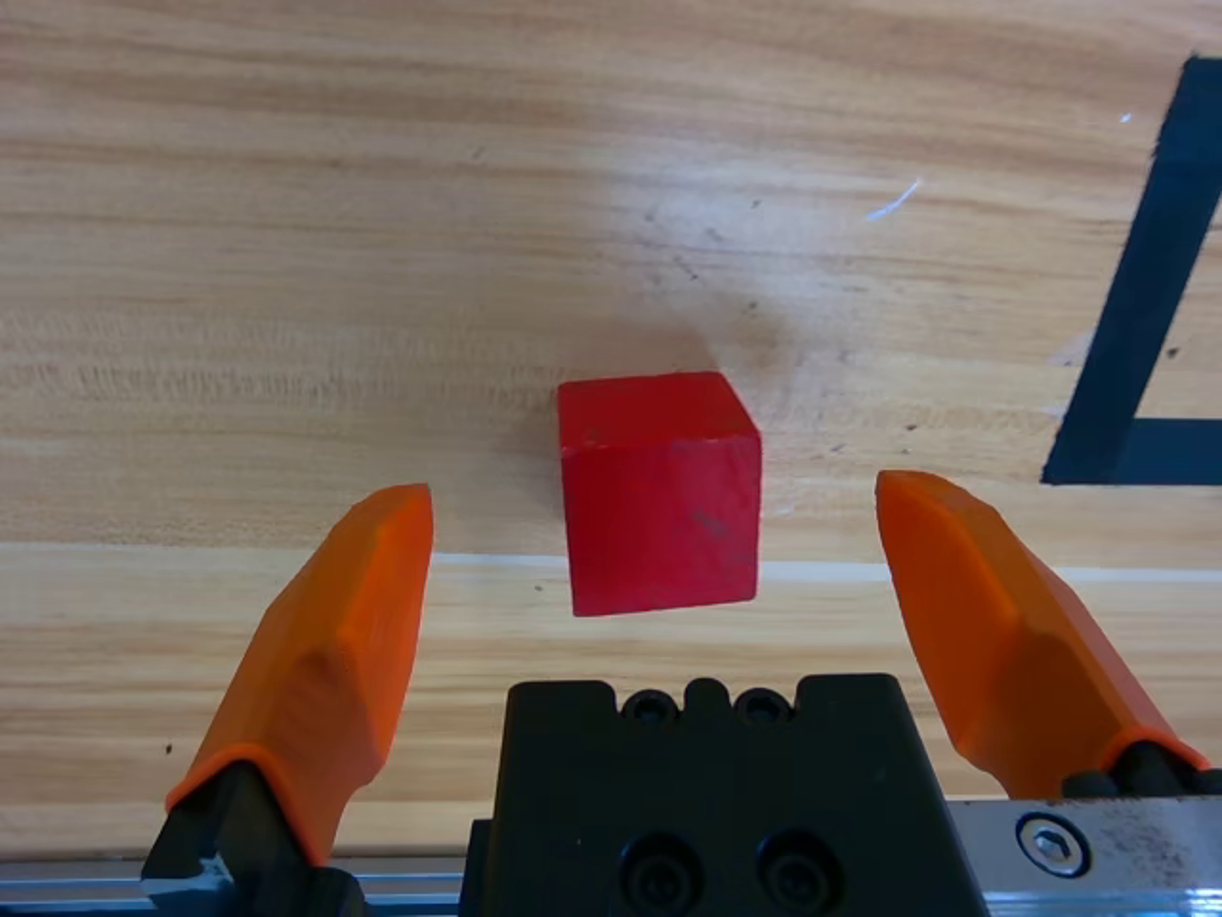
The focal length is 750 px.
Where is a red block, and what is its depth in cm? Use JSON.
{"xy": [659, 490], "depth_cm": 14.9}
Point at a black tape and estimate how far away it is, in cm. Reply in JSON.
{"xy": [1146, 325], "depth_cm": 18.7}
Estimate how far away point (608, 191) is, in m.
0.164
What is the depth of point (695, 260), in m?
0.171
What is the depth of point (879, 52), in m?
0.156
